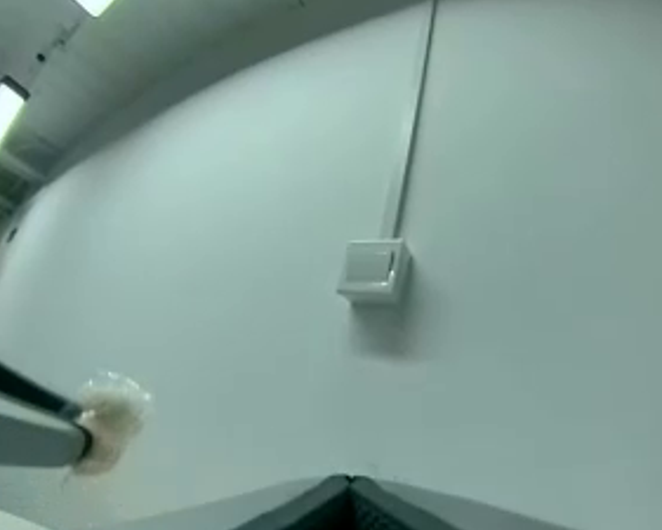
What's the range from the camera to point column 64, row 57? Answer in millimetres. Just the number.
1743

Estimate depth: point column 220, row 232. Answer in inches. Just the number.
31.3

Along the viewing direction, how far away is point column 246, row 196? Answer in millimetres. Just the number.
806

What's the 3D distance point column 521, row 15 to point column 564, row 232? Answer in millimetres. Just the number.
583

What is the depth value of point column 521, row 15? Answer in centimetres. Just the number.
65.8

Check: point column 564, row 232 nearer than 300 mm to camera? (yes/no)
no

